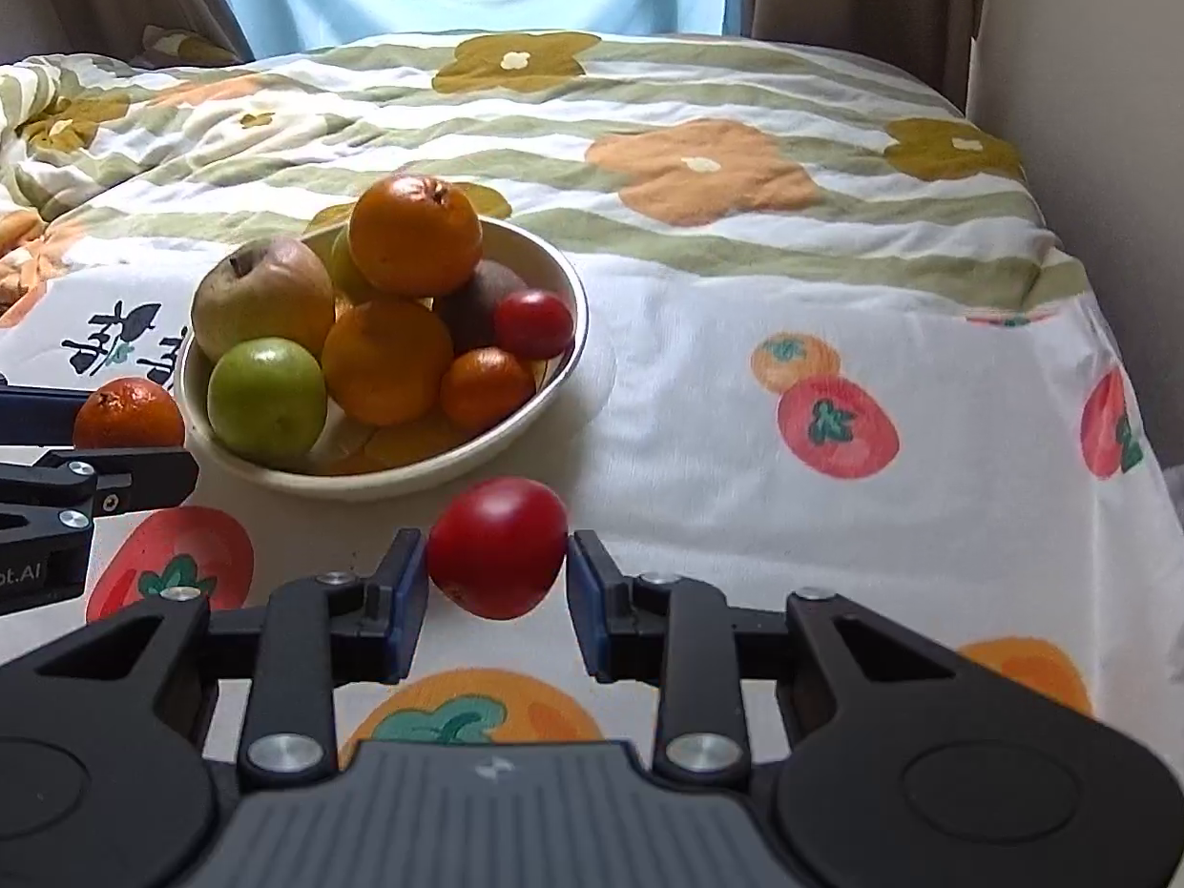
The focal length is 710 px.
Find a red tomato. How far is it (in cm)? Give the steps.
Pixel: (497, 561)
Endpoints: (456, 603), (547, 487)
Apparent span = √((547 − 456)² + (603 − 487)²) = 147 px
Actual span ≈ 3.2 cm
Depth = focal length × actual span / apparent span = 710 × 3.2 / 147 = 15.5 cm
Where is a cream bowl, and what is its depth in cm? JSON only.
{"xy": [559, 370], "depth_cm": 29.8}
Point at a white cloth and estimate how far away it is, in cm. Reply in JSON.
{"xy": [817, 328], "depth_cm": 34.9}
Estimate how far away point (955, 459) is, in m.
0.277
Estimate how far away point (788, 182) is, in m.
0.801
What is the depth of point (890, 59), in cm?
120.5
